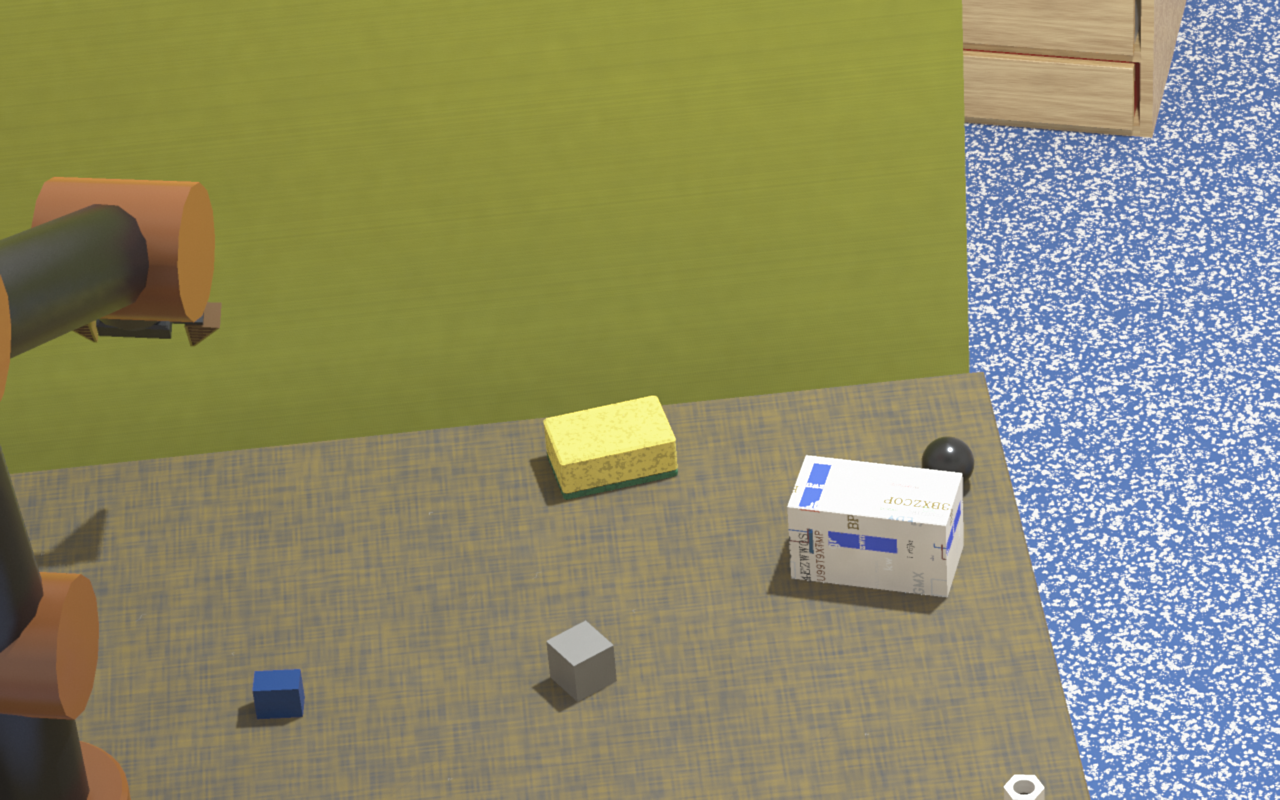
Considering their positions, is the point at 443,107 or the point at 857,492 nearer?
the point at 857,492

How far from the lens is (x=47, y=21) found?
3.338 m

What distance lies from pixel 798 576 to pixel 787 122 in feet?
1.422

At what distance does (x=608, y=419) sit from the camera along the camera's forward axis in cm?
335.8

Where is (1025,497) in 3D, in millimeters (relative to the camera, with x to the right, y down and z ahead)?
(418, 106, 4452)

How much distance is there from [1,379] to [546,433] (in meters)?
0.705

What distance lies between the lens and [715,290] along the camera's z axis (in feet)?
11.693

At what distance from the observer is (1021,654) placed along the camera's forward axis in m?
3.159

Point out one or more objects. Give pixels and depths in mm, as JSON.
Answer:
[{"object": "block", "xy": [581, 661], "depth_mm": 3130}, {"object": "sponge", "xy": [610, 447], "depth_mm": 3329}]

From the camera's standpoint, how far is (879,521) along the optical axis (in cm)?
318.5

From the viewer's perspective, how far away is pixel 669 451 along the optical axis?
3.338 metres

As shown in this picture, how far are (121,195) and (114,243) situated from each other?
0.260 ft

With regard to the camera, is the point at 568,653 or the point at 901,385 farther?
the point at 901,385

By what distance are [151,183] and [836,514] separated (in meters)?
0.589

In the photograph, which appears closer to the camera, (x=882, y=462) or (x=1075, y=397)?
(x=882, y=462)

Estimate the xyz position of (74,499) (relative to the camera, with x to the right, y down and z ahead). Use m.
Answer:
(-0.467, 0.082, 3.385)

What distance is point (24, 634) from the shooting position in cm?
290.5

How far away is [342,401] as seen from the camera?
360.3 centimetres
